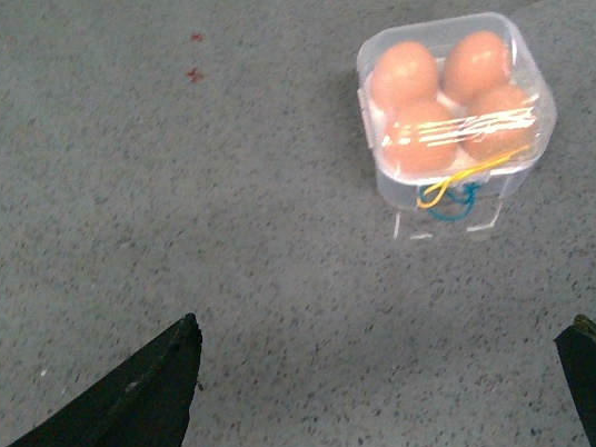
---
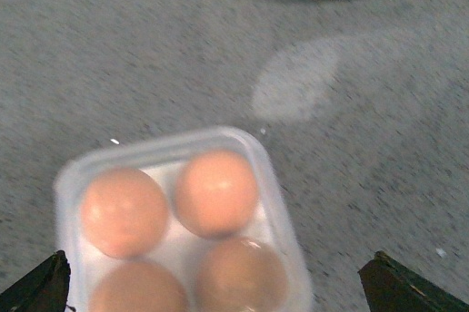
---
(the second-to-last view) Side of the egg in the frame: right.
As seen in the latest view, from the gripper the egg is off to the left.
